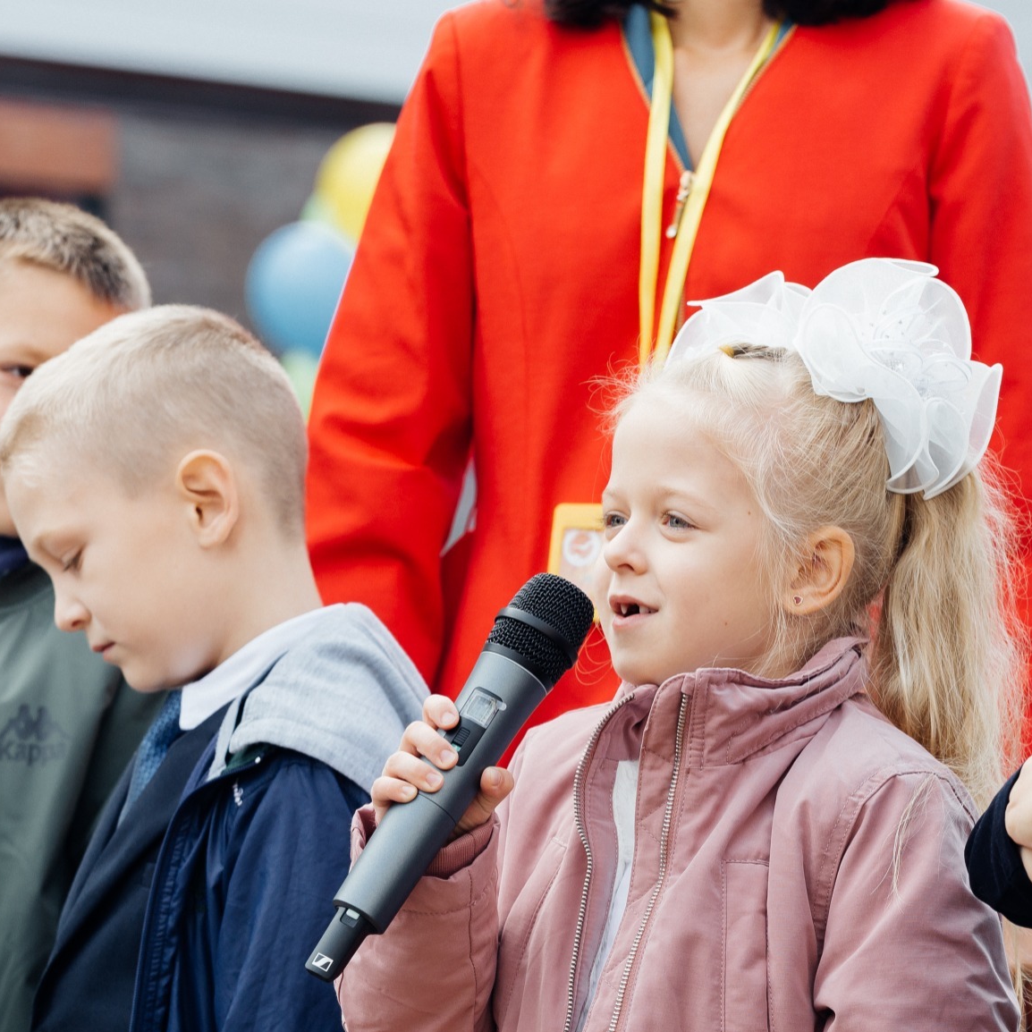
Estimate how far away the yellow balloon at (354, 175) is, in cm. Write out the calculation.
Edges: (392, 123), (351, 243)
Physical size ≈ 38.4 cm
Apparent size = √((392 − 351)² + (243 − 123)²) = 127 px
Focal length ≈ 3850 px
Depth = focal length × physical size / apparent size = 3850 × 38.4 / 127 = 1164.1 cm
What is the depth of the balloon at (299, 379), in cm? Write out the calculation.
Edges: (282, 353), (307, 414)
Physical size ≈ 20.2 cm
Apparent size = √((307 − 282)² + (414 − 353)²) = 66 px
Depth = focal length × physical size / apparent size = 3850 × 20.2 / 66 = 1178.3 cm
